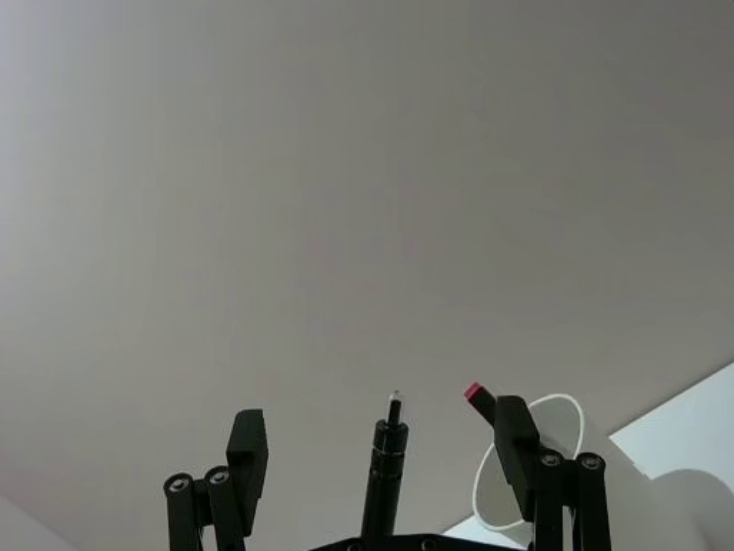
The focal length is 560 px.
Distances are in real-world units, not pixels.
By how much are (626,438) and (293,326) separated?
0.29 meters

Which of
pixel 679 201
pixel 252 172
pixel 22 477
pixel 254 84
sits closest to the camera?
pixel 679 201

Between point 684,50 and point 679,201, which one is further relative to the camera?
point 679,201

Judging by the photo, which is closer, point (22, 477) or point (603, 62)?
point (603, 62)

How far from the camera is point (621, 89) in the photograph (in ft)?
1.12

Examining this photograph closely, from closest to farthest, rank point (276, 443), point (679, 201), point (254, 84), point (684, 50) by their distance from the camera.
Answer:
1. point (684, 50)
2. point (679, 201)
3. point (254, 84)
4. point (276, 443)

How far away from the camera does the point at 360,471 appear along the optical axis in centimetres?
57.9

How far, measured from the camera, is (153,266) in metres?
0.52

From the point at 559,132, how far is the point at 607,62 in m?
0.05

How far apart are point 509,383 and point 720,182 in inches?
8.67

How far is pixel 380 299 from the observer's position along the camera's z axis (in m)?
0.47

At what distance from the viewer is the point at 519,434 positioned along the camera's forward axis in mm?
160

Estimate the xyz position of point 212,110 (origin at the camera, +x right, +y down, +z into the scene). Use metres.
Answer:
(-0.118, -0.126, 0.423)

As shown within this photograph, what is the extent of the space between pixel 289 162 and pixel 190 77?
0.10 metres

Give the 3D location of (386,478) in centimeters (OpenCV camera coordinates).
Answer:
(0.6, 6.8, 19.1)

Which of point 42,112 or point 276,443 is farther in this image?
point 276,443

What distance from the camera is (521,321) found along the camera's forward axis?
442mm

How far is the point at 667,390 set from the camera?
1.425ft

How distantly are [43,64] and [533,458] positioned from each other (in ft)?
1.57

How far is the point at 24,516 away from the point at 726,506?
0.88 metres

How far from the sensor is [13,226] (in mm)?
546

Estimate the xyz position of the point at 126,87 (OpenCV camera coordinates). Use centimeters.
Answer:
(-18.9, -14.8, 43.5)

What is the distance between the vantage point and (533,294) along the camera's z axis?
1.403ft
